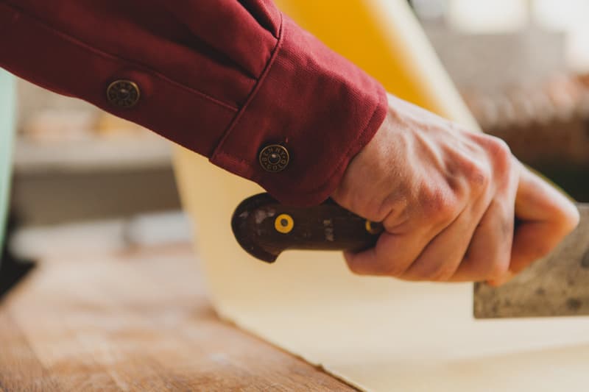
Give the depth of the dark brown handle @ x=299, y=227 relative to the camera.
Approx. 50.6 cm.

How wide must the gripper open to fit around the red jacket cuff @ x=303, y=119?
Approx. 6.2 cm.

